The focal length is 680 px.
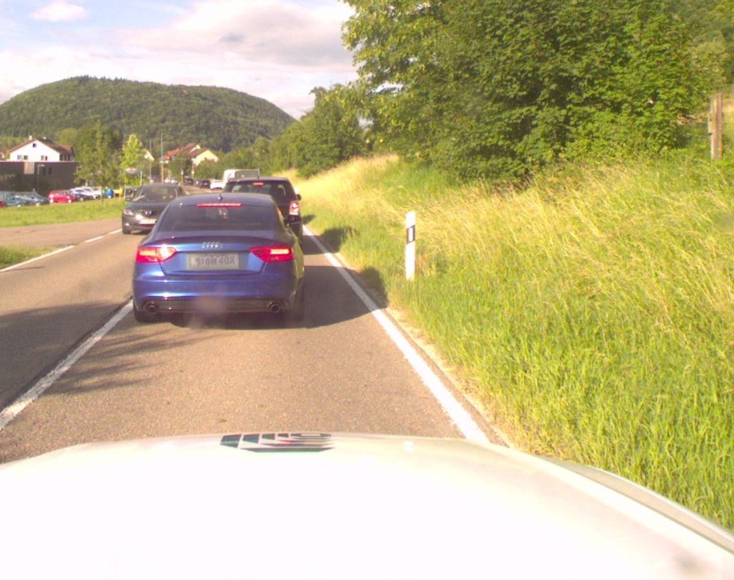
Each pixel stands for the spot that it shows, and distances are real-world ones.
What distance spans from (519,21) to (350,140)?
1584 inches

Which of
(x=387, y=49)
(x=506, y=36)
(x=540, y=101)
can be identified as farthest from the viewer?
(x=387, y=49)

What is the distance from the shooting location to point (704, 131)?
15.1 metres

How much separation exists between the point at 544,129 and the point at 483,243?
21.8ft

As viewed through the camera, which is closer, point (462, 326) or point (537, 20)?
point (462, 326)

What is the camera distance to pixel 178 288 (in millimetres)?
6422

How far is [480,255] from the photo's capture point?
10.5 m

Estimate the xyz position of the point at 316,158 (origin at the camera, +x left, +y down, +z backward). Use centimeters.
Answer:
(442, -1101, -5653)

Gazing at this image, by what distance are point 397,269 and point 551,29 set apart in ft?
37.0

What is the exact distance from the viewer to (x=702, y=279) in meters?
6.51

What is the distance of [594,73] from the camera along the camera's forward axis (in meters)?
15.8

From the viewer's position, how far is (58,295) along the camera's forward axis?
8615mm

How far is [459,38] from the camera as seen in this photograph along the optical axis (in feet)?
62.7

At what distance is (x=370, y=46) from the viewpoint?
23.8 m

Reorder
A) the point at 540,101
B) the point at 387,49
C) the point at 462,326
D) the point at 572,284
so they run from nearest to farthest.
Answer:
the point at 462,326, the point at 572,284, the point at 540,101, the point at 387,49

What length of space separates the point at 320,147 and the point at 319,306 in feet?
160

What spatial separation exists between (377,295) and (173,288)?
3.40 meters

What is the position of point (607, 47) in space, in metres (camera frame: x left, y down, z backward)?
(-5.93, -6.06, -17.35)

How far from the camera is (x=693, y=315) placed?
603 cm

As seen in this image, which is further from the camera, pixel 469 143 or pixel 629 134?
pixel 469 143

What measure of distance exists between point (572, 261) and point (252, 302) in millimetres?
3559

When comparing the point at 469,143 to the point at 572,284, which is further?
the point at 469,143

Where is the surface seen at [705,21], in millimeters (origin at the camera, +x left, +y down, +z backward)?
(-7482, -5993, -15721)
